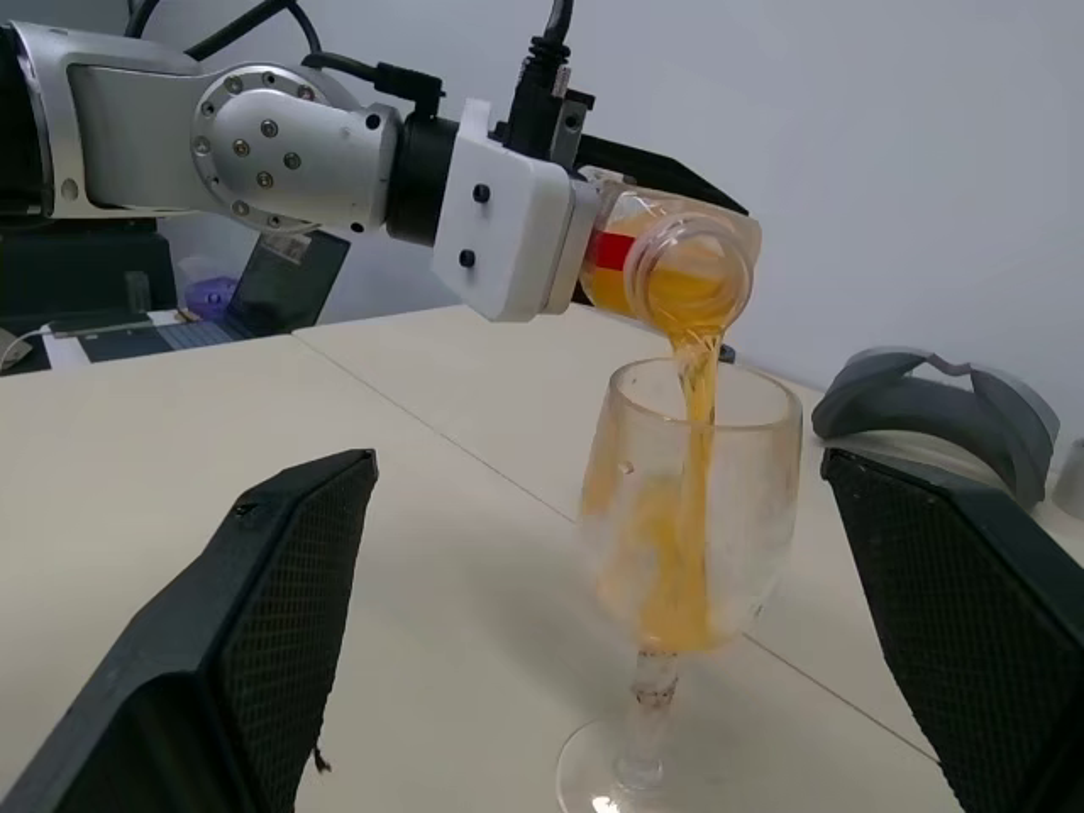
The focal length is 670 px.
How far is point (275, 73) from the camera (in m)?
0.20
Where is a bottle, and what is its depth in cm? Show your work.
Location: (671, 258)
Opposite edges: (652, 326), (683, 197)
Apparent span = sqrt((683 - 652)**2 + (326 - 197)**2) = 133 px
Actual span ~ 3.9 cm
Distance from the camera = focal length * actual span / apparent span = 670 * 3.9 / 133 = 19.6 cm
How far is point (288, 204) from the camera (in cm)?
22.1
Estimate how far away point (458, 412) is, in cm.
57.8
